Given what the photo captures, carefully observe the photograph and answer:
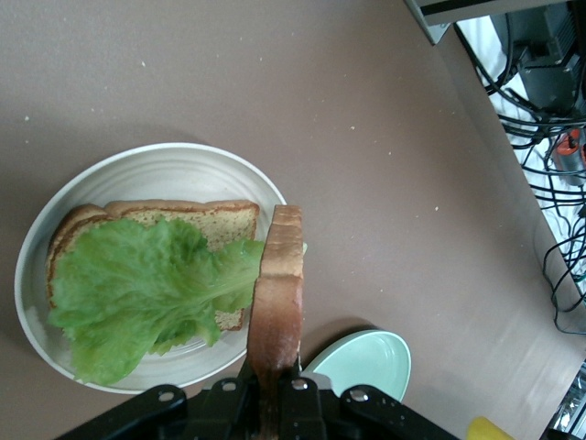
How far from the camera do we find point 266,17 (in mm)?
264

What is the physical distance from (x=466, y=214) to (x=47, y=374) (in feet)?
1.592

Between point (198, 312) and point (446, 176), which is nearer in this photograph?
point (198, 312)

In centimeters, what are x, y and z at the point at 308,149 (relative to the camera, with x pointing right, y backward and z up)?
(1.1, -31.8, 6.6)

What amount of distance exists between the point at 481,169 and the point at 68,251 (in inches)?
18.41

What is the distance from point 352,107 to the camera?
32.9 centimetres

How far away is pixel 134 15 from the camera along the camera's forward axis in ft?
0.722

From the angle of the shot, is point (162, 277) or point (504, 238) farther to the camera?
point (504, 238)

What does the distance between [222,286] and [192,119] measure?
0.402 ft

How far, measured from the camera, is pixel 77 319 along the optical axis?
22.3 cm

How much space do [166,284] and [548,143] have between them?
1.924 ft

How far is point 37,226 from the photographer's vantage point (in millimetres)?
205

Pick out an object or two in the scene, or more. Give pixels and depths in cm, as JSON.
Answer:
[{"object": "mint green plate", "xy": [366, 361], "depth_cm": 44.6}, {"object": "bottom slice", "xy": [206, 218], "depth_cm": 26.2}, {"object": "beige plate", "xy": [173, 160], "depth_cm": 24.4}, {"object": "lettuce leaf", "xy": [146, 288], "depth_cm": 23.1}, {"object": "held slice", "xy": [276, 288], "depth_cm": 13.7}]

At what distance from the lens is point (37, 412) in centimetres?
25.9

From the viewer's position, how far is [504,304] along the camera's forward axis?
62.9 cm

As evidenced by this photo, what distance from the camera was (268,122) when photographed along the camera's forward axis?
11.41 inches

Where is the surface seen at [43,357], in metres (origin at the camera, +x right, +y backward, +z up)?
(-0.163, -0.227, -0.086)

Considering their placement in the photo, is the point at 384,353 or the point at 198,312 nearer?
the point at 198,312
